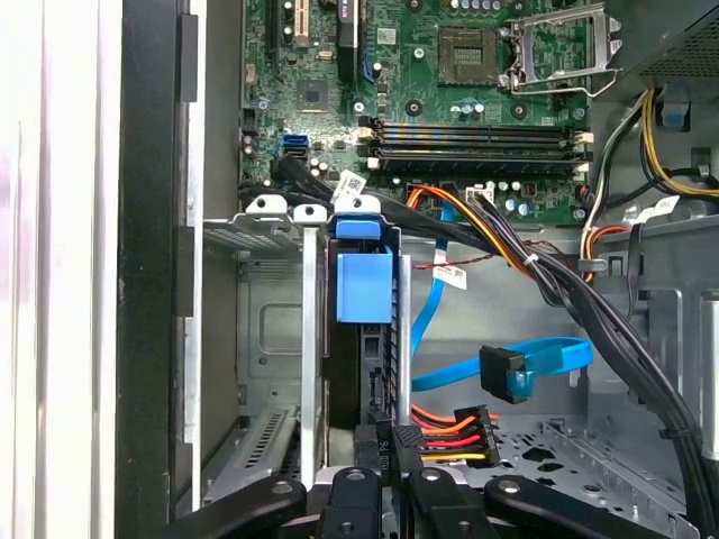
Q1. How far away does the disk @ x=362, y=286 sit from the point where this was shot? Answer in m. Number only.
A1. 0.168

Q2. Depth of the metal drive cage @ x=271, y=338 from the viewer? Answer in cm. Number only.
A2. 32.1

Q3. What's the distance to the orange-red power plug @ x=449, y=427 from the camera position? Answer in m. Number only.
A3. 0.180

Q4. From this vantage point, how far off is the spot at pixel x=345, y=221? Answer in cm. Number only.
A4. 16.5

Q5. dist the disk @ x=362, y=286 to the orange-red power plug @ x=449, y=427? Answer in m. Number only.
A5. 0.068

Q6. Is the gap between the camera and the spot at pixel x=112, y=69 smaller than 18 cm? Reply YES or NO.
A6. NO.

